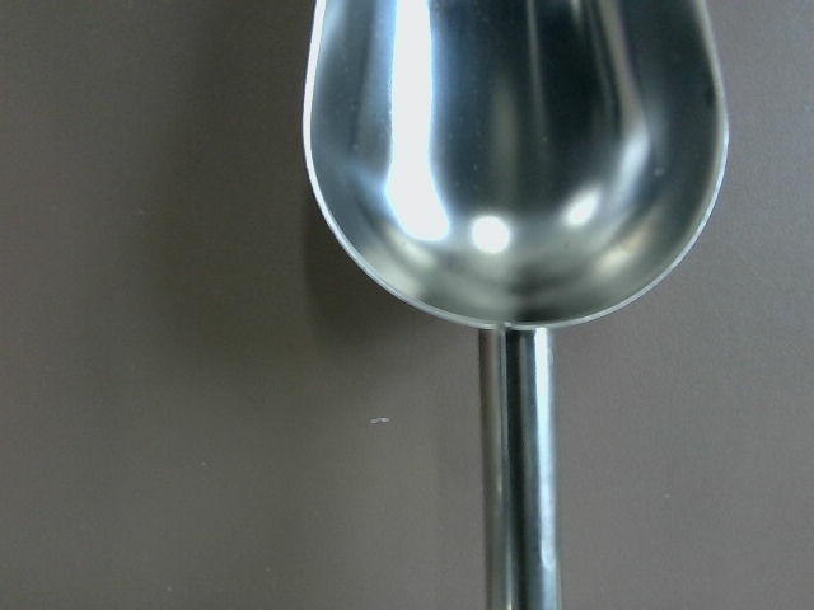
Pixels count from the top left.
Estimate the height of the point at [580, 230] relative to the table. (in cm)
It's 3.1 cm up.
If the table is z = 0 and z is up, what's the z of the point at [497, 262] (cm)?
Its height is 3.5 cm.
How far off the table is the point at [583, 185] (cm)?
It's 2.8 cm up.
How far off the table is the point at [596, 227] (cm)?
Its height is 3.1 cm.
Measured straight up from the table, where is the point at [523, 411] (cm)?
It's 3.5 cm up.
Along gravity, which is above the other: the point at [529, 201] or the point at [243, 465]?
The point at [529, 201] is higher.
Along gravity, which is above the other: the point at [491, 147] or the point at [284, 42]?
The point at [491, 147] is higher.
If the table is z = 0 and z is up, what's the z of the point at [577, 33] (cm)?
Its height is 2.4 cm.
